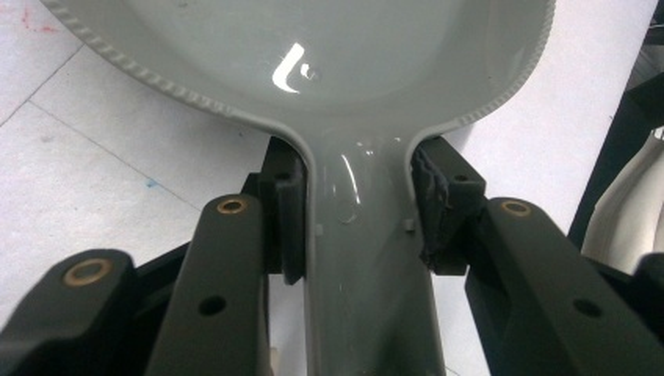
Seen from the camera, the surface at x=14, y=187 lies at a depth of 9.8 centimetres.
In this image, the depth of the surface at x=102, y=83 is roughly 10.8 centimetres.
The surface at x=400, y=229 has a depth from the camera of 9.0 centimetres.
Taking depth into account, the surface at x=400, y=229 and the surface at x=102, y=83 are 10.3 centimetres apart.
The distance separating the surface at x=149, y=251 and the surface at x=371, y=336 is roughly 7.3 centimetres.
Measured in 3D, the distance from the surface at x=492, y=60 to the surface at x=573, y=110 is 7.8 centimetres.
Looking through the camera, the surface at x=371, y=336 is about 8.0 centimetres away.
